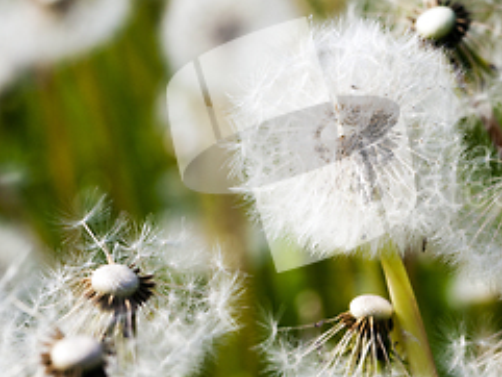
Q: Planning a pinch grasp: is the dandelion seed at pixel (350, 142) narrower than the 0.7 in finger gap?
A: No.
